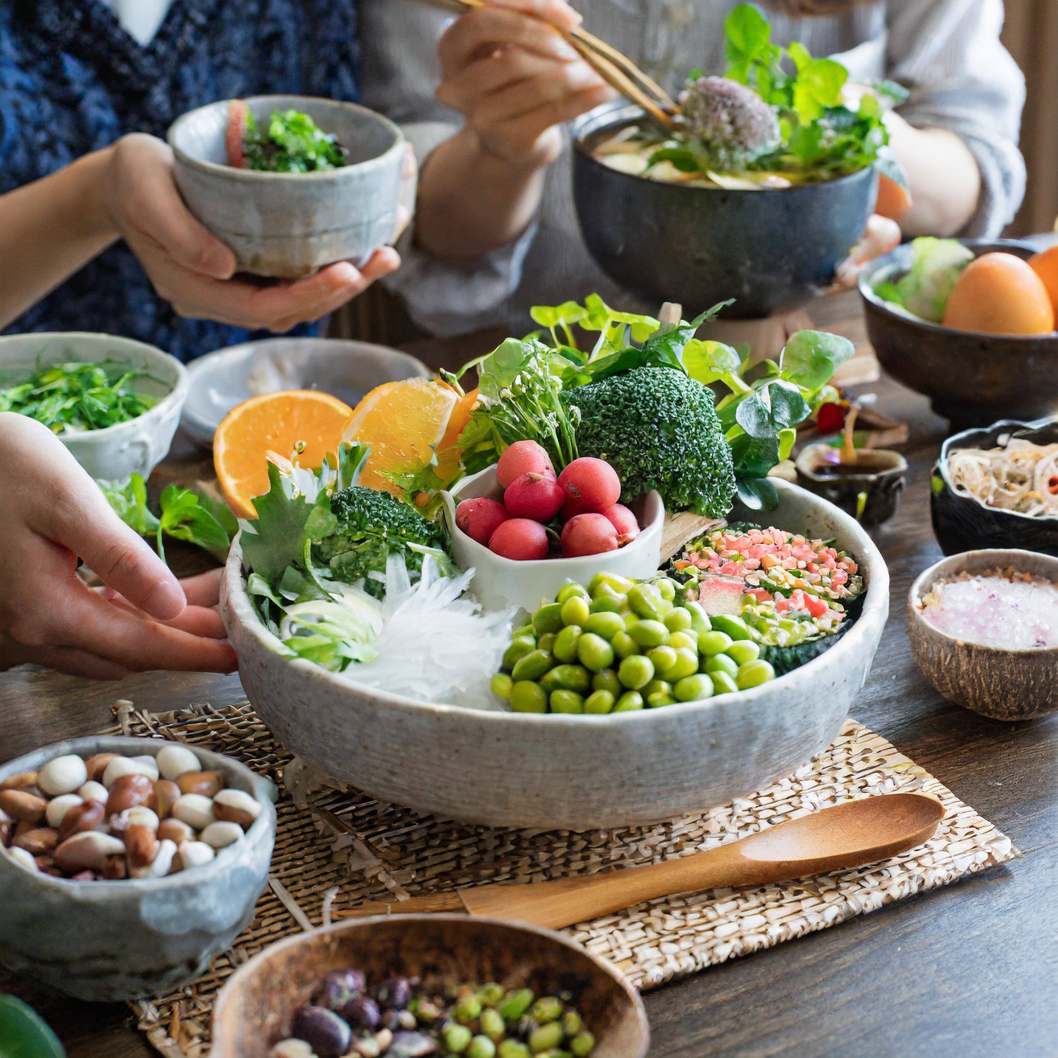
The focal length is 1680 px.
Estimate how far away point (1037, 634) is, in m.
0.71
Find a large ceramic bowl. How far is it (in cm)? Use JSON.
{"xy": [565, 744], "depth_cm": 59.4}
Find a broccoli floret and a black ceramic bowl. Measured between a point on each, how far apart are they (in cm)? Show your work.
Broccoli floret: at (658, 437), depth ≈ 69.3 cm
Black ceramic bowl: at (712, 231), depth ≈ 93.8 cm
Difference across the image ≈ 13.7 cm
Depth difference = 93.8 - 69.3 = 24.5 cm
Total distance = √(difference across the image² + depth difference²) = √(13.7² + 24.5²) = 28.1 cm
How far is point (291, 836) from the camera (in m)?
0.66
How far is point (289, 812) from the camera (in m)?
0.67
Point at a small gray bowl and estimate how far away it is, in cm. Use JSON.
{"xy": [292, 199], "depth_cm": 83.9}
